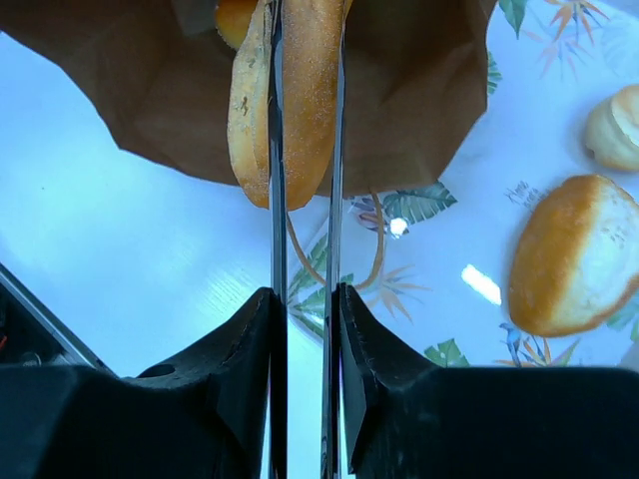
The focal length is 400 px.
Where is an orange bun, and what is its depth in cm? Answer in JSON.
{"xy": [574, 254], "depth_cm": 30.1}
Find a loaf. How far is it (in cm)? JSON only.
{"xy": [310, 90], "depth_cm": 18.3}
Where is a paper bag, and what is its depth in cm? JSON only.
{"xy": [120, 90], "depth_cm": 29.8}
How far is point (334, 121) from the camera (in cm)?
19.4
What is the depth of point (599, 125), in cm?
33.0
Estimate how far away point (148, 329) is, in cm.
43.6
